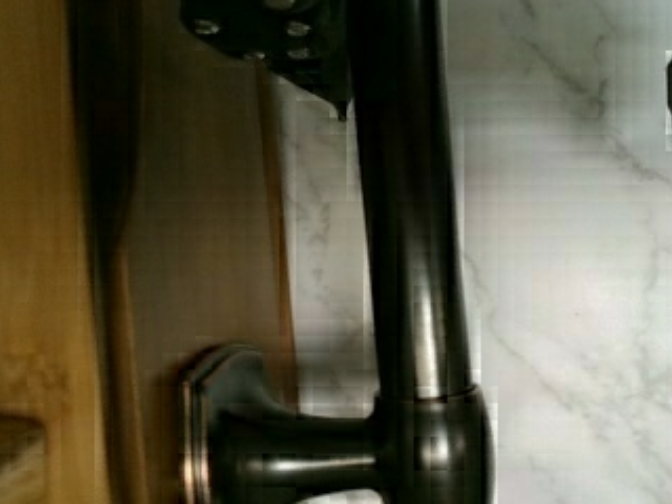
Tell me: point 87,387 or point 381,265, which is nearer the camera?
The nearer one is point 87,387.

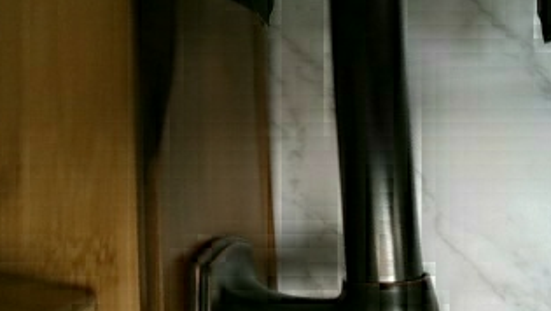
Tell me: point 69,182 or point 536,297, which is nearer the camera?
The nearer one is point 69,182.

